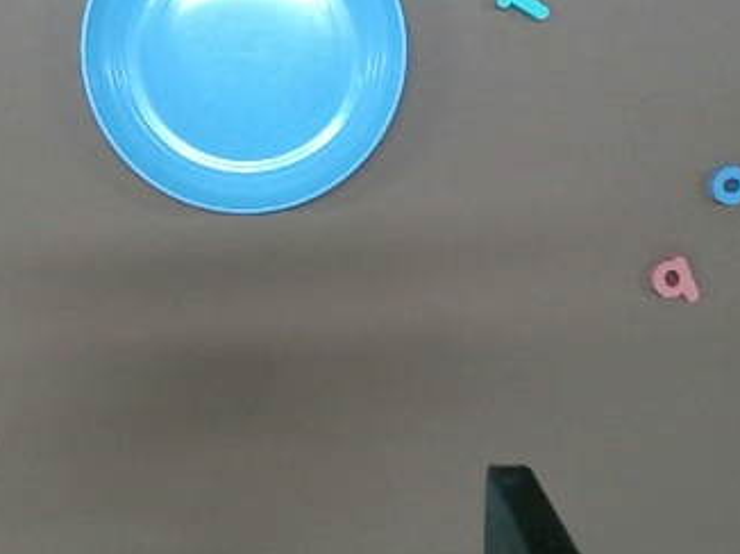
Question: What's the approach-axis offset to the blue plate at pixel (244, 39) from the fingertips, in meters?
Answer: about 0.395 m

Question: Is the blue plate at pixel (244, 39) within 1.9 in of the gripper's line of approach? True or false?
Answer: false

